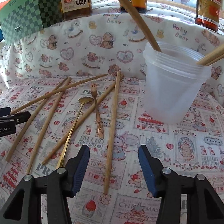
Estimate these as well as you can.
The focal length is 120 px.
the copper fork at (97, 114) camera depth (mm) ... 189
distance from camera to the point at (29, 38) (mm) ... 216
the point at (78, 110) depth estimate (mm) ... 201
the printed tablecloth at (202, 151) distance from the gold spoon at (86, 99) (mm) ... 211
camera depth of the translucent plastic cup at (172, 86) (mm) ... 124
d(the copper fork at (97, 114), the point at (78, 110)) (mm) ... 38
closer to viewer the printed tablecloth at (202, 151) vs the gold spoon at (86, 99) ... printed tablecloth
